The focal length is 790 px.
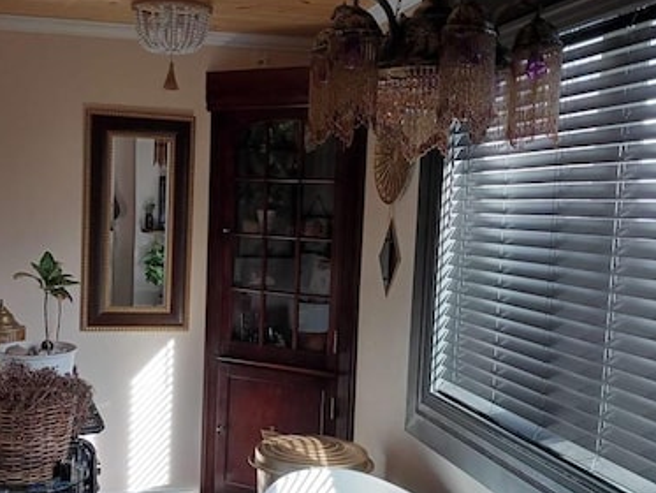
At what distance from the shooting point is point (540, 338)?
2254mm

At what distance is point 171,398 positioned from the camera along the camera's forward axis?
3.91 m

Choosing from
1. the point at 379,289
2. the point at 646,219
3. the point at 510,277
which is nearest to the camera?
the point at 646,219

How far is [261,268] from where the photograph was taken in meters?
3.76

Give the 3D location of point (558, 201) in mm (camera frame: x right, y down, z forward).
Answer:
(631, -121, 2189)

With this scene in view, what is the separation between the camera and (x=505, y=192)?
2463 mm

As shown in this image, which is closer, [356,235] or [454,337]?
[454,337]

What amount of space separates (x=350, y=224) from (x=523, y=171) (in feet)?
4.15

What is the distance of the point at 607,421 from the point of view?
1.93 meters

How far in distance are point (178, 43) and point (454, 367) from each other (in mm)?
1675

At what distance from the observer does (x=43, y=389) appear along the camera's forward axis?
241cm

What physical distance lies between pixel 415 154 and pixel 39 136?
7.58ft

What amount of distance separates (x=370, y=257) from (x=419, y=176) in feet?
1.88

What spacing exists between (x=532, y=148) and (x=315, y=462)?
1398 mm

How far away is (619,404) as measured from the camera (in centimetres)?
190

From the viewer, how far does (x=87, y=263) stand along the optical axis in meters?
3.71

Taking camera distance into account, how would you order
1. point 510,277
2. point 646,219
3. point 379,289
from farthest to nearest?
point 379,289, point 510,277, point 646,219

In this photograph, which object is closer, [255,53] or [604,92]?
[604,92]

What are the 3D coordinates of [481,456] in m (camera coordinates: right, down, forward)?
(0.47, 0.64, 2.39)

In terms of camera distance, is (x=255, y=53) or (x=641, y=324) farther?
(x=255, y=53)

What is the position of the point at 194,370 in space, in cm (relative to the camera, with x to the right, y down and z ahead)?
(-67, 63, 393)

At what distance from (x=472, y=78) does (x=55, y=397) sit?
1.61m

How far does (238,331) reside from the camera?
3.83 m
